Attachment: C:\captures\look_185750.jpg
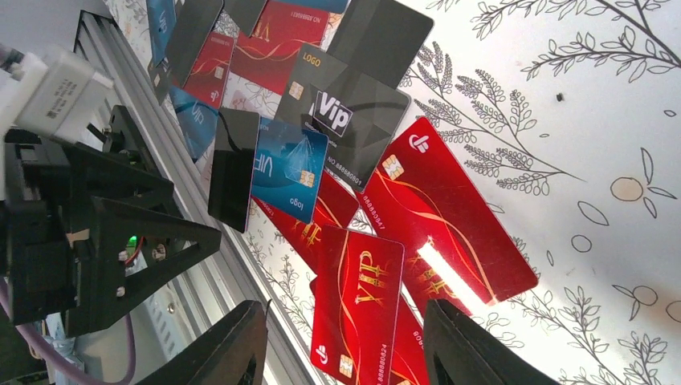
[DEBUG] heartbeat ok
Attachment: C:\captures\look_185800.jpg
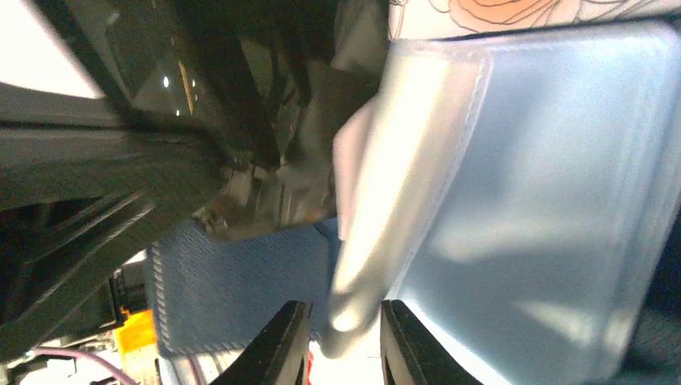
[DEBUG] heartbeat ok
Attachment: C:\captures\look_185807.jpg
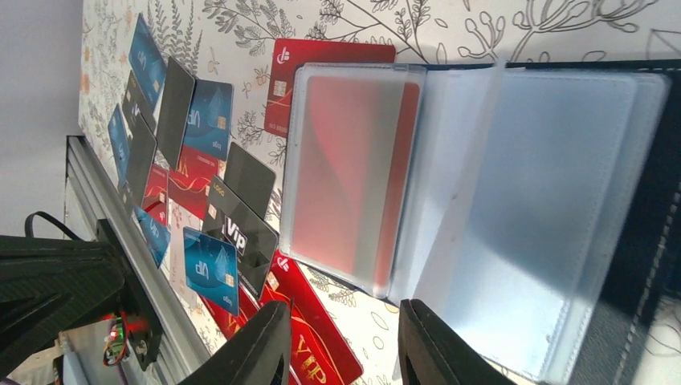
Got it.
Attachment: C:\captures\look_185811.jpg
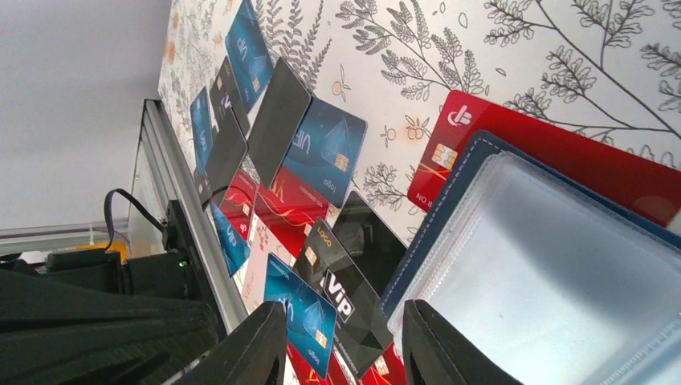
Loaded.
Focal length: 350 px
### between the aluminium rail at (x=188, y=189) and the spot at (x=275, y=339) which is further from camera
the aluminium rail at (x=188, y=189)

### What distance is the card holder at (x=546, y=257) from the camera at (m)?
0.106 m

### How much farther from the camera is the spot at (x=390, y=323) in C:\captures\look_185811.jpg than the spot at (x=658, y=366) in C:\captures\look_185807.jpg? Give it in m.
0.063 m

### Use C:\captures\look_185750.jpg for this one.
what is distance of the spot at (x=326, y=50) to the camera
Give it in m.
0.195 m

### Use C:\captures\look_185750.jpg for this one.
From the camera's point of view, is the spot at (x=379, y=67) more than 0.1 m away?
yes

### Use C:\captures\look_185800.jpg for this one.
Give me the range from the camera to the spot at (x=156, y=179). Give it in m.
0.068 m

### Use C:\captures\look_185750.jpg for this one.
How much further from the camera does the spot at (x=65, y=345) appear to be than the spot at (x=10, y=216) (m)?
0.339 m

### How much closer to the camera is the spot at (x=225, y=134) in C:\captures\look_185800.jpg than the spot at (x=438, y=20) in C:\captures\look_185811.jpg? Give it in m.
0.069 m

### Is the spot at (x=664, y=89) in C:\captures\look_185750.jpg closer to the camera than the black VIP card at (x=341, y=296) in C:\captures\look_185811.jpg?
yes

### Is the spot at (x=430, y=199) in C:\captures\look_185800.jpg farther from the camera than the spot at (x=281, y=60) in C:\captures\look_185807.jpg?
no

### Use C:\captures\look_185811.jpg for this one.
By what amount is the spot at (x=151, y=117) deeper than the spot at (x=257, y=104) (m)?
0.248 m

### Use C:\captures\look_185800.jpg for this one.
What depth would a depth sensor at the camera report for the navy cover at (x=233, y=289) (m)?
0.121 m

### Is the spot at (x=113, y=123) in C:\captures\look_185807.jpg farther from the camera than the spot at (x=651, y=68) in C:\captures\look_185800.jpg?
yes

